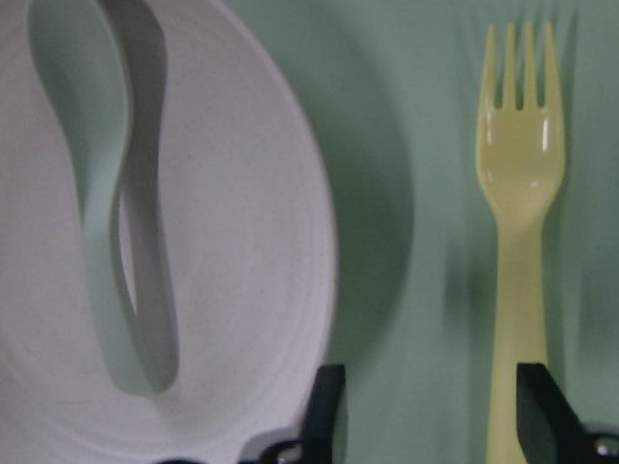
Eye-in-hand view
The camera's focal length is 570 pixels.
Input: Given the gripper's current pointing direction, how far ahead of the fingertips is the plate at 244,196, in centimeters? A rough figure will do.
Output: Approx. 4 cm
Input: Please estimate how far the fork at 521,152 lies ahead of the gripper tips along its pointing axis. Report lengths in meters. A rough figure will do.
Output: Approx. 0.02 m
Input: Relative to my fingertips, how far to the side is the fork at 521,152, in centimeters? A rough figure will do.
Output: Right: 3 cm
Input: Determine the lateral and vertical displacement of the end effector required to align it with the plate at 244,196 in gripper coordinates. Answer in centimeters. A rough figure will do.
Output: Left: 6 cm, then up: 5 cm
